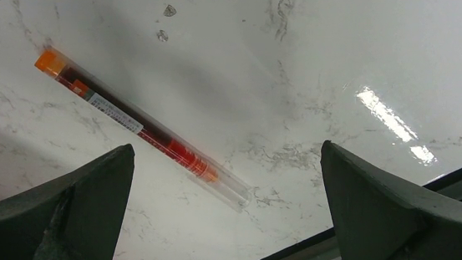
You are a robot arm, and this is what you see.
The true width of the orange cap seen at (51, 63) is 1.1 centimeters.
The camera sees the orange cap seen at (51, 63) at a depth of 15.1 centimeters.
